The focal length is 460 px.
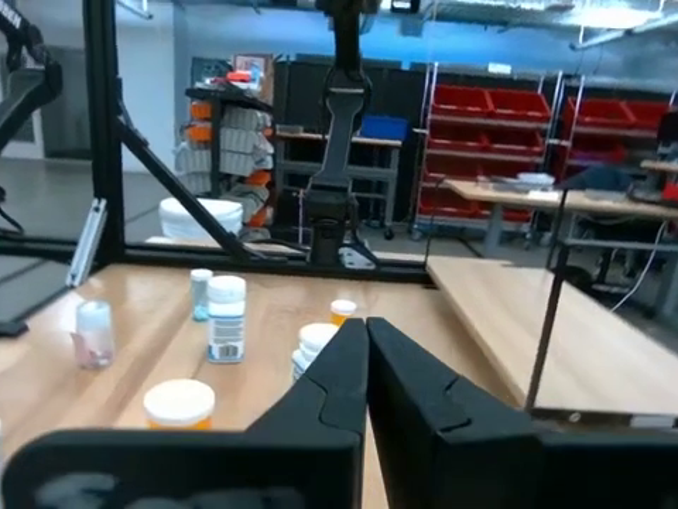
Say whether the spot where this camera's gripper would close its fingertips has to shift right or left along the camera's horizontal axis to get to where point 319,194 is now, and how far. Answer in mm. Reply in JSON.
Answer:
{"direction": "left", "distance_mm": 37}

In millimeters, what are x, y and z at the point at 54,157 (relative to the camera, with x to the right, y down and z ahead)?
(-3015, -1024, 4663)

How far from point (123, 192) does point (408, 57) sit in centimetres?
463.1

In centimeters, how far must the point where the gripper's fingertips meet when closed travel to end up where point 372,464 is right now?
28.0

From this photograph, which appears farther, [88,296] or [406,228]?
[406,228]

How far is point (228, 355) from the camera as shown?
1.544ft

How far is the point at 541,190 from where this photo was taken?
2.845 meters

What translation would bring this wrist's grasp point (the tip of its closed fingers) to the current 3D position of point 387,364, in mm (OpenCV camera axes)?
(3, 0, -29)

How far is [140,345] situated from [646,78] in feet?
18.792

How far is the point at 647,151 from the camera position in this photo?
179.46 inches

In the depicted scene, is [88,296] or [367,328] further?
[88,296]

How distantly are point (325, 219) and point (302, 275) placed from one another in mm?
100

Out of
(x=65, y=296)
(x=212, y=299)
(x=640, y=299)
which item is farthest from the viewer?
(x=640, y=299)

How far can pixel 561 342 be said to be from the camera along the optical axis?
48.6 centimetres

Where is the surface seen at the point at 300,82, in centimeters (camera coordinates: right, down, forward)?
(-35.2, -153.0, 405.6)

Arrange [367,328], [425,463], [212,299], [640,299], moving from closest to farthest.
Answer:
[425,463]
[367,328]
[212,299]
[640,299]

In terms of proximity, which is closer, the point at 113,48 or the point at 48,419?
the point at 48,419

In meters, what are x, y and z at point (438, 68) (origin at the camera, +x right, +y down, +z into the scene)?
(0.988, -1.857, 4.606)

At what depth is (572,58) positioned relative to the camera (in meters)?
4.768

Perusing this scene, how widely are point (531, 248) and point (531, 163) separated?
1.101m

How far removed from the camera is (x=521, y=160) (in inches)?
179.35

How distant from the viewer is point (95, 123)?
0.680m

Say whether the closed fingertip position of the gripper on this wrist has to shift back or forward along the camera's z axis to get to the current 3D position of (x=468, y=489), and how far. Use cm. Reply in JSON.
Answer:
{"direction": "back", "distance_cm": 6.0}

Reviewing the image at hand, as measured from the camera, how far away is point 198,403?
297 mm

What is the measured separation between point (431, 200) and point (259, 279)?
3.991m

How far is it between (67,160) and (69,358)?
203.80 inches

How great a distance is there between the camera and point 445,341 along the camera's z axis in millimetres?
570
